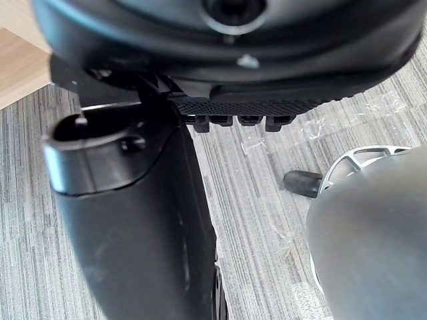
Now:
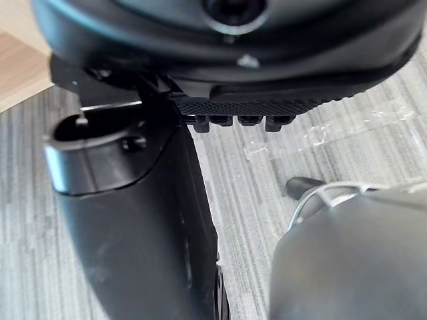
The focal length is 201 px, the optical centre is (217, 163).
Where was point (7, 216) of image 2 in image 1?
[5, 215]
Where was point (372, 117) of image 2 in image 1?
[366, 110]
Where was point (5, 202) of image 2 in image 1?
[3, 201]
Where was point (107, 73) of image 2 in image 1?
on the gripper
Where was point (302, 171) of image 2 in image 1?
[299, 164]
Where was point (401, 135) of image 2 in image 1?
[394, 127]
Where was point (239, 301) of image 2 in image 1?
[239, 292]
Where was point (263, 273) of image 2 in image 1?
[262, 264]
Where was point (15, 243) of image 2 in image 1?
[15, 242]
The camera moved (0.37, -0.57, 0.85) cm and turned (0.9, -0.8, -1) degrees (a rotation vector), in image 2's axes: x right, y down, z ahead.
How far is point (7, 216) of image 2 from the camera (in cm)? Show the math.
In image 1: (5, 215)
Lens distortion: too large to triangulate
Depth by eye ≈ 86.5 cm
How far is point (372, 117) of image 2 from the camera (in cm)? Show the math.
In image 1: (366, 110)
Lens distortion: small
With the camera's turn undone = (366, 110) rotated by (-0.9, 0.8, 1) degrees = (371, 115)
Shift in y = 115 - 117 = -2 px, too small to triangulate
Depth by eye ≈ 52.6 cm
